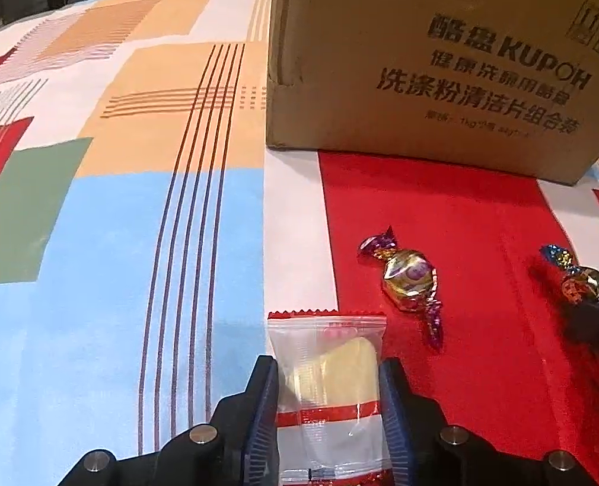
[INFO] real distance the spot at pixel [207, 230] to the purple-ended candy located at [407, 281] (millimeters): 92
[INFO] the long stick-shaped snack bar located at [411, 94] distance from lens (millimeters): Not in view.
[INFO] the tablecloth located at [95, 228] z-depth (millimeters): 162
